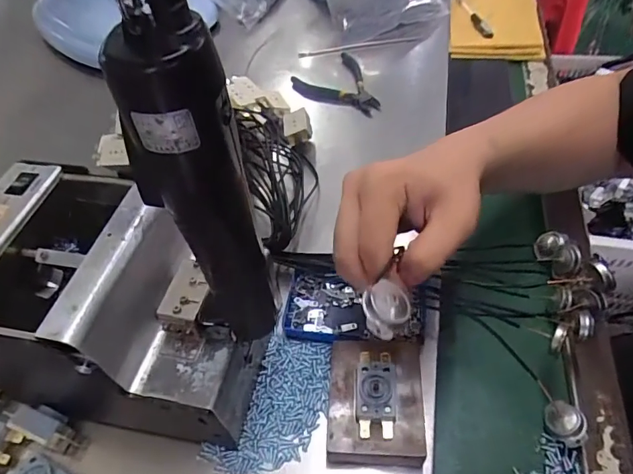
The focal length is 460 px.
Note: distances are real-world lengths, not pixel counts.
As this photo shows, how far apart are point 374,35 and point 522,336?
1.587 feet

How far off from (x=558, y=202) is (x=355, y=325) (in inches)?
9.39

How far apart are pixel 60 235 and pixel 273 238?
0.164 m

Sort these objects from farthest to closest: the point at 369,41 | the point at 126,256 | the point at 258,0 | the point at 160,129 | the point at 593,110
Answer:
the point at 258,0 → the point at 369,41 → the point at 593,110 → the point at 126,256 → the point at 160,129

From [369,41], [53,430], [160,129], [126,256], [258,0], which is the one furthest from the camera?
[258,0]

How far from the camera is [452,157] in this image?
0.320 metres

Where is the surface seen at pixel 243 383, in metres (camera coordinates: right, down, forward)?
(-0.050, 0.101, 0.318)

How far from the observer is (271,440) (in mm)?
331

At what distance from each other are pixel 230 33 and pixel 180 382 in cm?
60.0

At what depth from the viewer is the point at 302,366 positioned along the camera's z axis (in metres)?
0.359

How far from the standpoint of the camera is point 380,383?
0.312 meters

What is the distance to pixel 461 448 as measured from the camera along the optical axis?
1.115ft

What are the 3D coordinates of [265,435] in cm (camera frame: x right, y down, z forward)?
(-3.6, 14.3, 33.2)

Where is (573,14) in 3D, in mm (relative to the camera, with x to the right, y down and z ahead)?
(856, -743, 1539)

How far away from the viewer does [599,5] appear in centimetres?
174.5

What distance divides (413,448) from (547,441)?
0.115m

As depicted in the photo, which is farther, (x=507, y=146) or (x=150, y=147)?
(x=507, y=146)

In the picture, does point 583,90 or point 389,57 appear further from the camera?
point 389,57

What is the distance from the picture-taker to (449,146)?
0.331m

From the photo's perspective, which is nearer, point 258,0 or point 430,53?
point 430,53

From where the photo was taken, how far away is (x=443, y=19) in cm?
71.6

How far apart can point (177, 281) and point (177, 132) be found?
0.158 metres

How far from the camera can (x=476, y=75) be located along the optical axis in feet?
2.036
